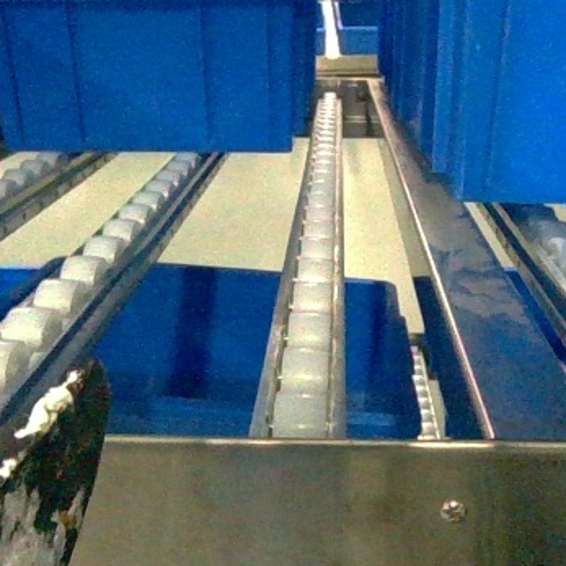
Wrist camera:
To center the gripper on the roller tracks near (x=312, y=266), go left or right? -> From what I can see, left.
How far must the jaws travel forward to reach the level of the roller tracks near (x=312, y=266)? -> That'd be 276 mm.
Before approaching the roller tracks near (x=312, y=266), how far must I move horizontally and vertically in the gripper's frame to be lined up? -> You'd move 14 mm to the left and 166 mm down.
